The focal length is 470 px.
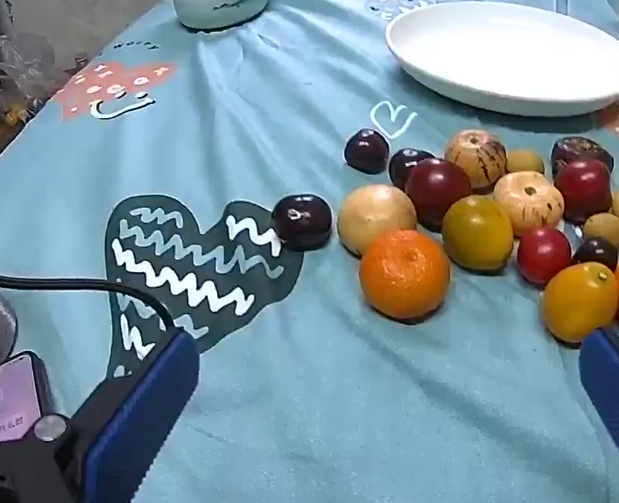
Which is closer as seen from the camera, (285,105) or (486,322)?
(486,322)

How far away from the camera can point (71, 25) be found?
4.093 ft

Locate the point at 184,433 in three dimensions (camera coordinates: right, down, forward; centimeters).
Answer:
(-6.1, 8.6, 20.5)

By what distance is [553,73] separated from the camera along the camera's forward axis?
0.394m

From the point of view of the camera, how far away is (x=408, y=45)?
433mm

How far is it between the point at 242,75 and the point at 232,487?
390 mm

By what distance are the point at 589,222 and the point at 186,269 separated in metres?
0.240

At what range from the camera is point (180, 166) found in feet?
1.155

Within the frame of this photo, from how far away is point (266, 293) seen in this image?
25.6 centimetres

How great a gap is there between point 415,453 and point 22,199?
35.5 cm

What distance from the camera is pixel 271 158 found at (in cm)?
34.4

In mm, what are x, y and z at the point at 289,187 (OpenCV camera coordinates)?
(-14, -43, 320)

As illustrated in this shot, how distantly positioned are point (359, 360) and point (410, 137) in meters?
0.193

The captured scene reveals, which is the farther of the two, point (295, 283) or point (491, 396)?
point (295, 283)

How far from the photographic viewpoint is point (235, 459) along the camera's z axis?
0.636ft

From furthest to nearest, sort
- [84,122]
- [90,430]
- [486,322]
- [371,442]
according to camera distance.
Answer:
[84,122], [486,322], [371,442], [90,430]

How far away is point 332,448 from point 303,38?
46.0cm

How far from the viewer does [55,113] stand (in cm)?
44.3

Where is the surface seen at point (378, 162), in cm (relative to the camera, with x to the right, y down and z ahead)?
(4.7, -6.1, 31.8)

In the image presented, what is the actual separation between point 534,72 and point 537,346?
309 mm

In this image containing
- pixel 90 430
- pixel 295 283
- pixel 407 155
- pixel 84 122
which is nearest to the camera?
pixel 90 430

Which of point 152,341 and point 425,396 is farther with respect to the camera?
point 152,341

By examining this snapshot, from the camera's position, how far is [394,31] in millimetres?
426
